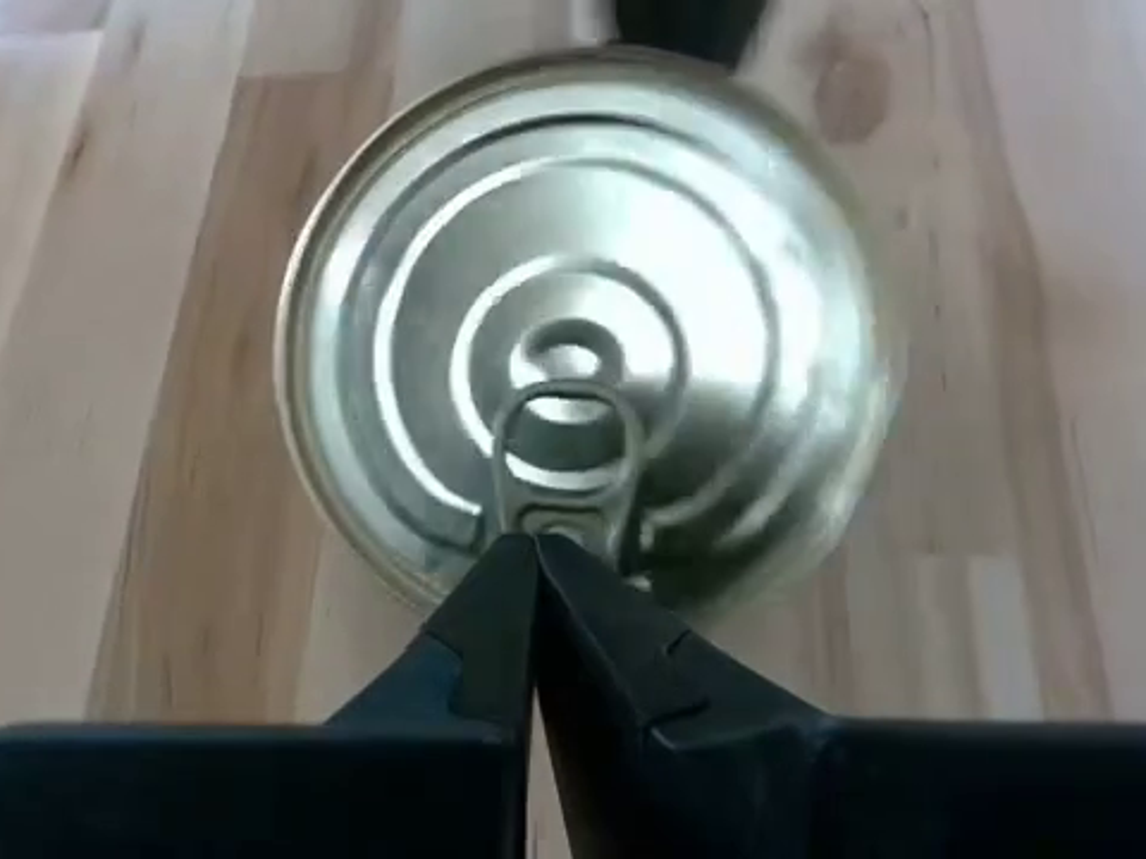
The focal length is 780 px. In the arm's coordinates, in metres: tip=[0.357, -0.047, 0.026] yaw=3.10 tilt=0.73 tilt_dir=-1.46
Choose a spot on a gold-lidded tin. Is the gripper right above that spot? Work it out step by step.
Gold-lidded tin: pixel (588, 225)
Where the gripper would land: (551, 615)
Error right in the image ≈ 0.009 m
Error up in the image ≈ 0.047 m
Image right, in the arm's axes = (cos(yaw), sin(yaw)) = (cos(3.10), sin(3.10)) = (-0.999, 0.042)
Image up, in the arm's axes = (-sin(yaw), cos(yaw)) = (-0.042, -0.999)
Move = error right × image right + error up × image up = 0.009 × (-0.999, 0.042) + 0.047 × (-0.042, -0.999) = (-0.011, -0.047) m
Target = tip + move = (0.357, -0.047) + (-0.011, -0.047) = (0.346, -0.094) m
Length of the move = √((-0.011)² + (-0.047)²) = 0.048 m
Lined up (within 0.02 m)? 0.048 ≥ 0.02, so no
